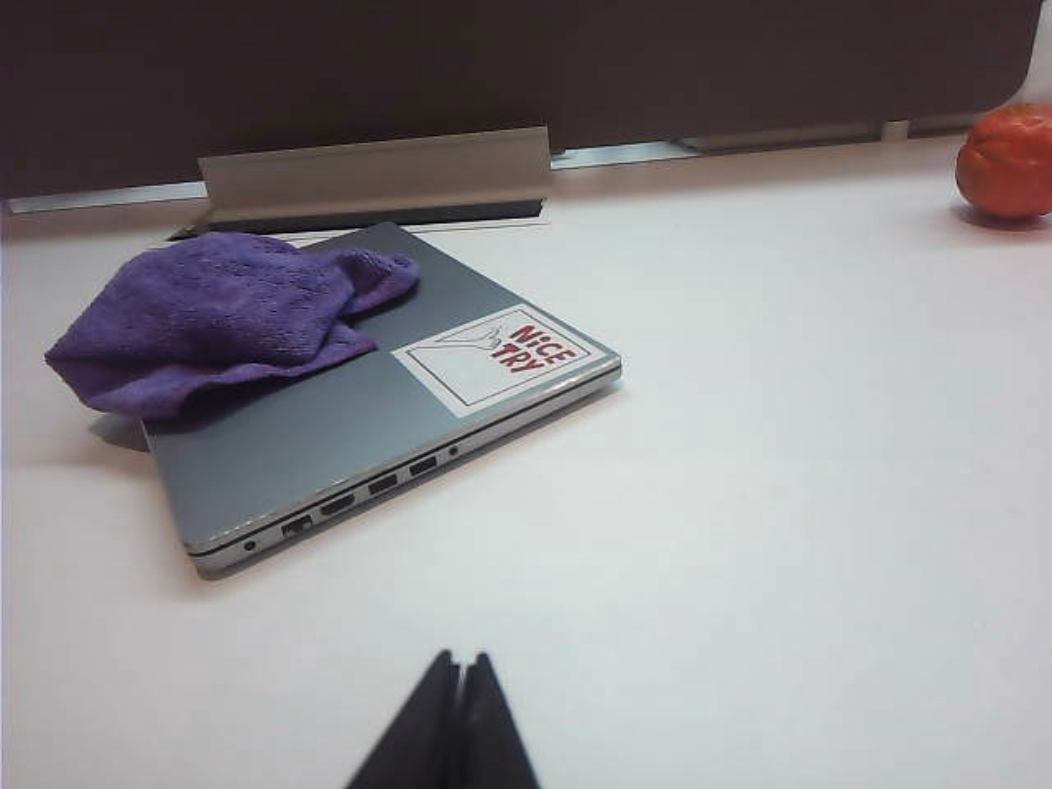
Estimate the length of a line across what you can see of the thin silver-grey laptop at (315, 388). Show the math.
Actual size ≈ 22.9 cm
Opposite edges: (159, 466), (511, 291)
Size in pixels = √((511 − 159)² + (466 − 291)²) = 393 px
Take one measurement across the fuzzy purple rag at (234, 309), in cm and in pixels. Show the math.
Actual size ≈ 21.6 cm
Opposite edges: (54, 368), (401, 256)
Size in pixels = √((401 − 54)² + (368 − 256)²) = 365 px
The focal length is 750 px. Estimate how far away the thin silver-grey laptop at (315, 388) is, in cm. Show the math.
Distance = focal length × actual size / size in pixels = 750 × 22.9 / 393 = 43.7 cm
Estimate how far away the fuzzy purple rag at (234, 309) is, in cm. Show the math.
Distance = focal length × actual size / size in pixels = 750 × 21.6 / 365 = 44.4 cm
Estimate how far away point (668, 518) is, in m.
0.318
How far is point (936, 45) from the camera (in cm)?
67.7
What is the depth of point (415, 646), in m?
0.278
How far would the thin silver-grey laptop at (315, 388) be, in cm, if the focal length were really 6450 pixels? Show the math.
Distance = focal length × actual size / size in pixels = 6450 × 22.9 / 393 = 375.8 cm
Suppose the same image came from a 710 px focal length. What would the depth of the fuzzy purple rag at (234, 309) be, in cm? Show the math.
Distance = focal length × actual size / size in pixels = 710 × 21.6 / 365 = 42.0 cm
